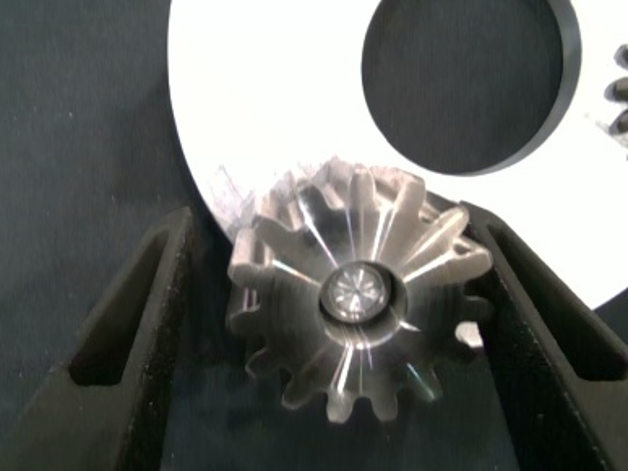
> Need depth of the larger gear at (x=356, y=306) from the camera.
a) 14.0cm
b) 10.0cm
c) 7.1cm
b
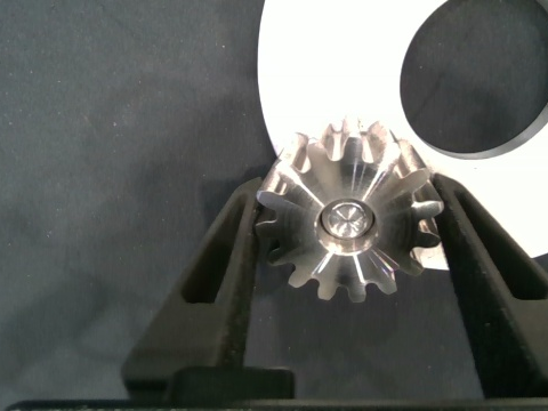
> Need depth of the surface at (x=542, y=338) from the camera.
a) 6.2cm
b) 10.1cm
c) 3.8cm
a
